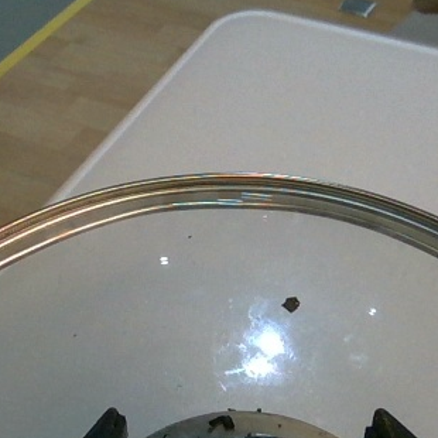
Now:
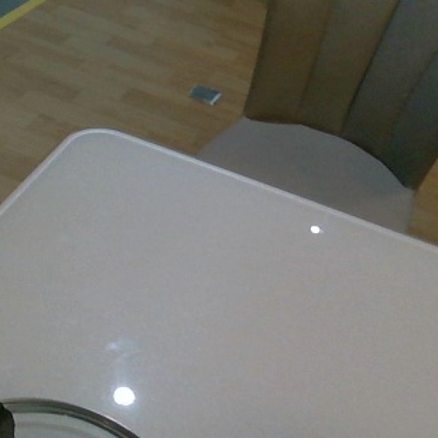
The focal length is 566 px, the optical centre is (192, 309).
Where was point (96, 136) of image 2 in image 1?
[250, 19]
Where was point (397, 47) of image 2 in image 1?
out of view
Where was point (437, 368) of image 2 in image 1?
out of view
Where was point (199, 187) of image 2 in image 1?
[388, 66]
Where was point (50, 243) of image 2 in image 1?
[204, 144]
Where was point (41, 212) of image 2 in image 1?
[192, 109]
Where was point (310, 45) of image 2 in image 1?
out of view
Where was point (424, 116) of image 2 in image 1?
out of view
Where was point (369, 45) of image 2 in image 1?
out of view
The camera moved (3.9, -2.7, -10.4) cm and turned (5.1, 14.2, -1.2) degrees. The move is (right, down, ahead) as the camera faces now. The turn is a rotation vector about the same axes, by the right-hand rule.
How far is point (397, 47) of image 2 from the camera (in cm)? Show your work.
Match in image 1: out of view, so can't triangulate
Estimated depth ~ 122.2 cm
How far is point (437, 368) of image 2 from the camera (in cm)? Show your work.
Match in image 1: out of view, so can't triangulate
Estimated depth ~ 52.7 cm
